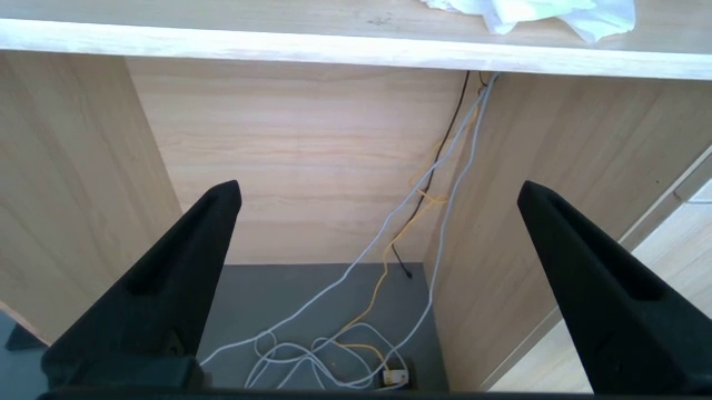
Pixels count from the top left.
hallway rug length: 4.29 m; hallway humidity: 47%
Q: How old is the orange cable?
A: Can't tell from the photo.
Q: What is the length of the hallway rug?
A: The hallway rug is 4.29 m long.
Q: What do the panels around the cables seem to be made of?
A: They look like wood or a wood-grain board.
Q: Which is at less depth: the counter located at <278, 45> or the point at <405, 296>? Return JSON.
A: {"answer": "counter located at <278, 45>"}
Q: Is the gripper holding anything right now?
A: No, nothing between its jaws.
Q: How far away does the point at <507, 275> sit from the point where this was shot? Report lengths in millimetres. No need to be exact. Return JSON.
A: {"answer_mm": 743}
